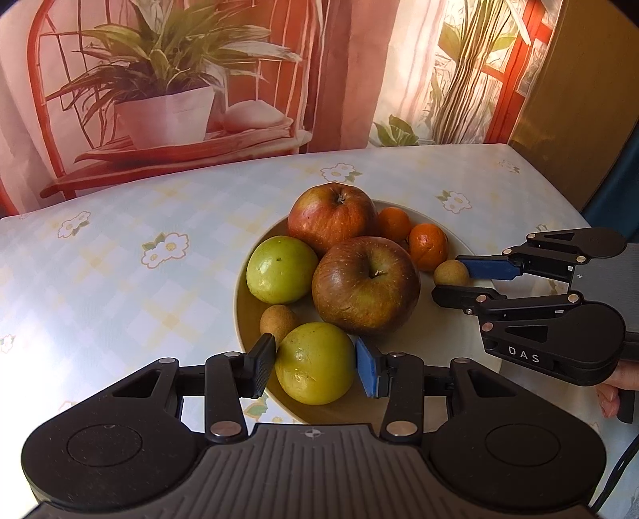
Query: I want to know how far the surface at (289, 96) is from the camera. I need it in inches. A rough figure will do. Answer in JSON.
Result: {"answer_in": 15}
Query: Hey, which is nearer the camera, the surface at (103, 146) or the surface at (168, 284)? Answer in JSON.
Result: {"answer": "surface at (168, 284)"}
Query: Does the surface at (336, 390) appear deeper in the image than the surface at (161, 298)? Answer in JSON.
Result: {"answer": false}
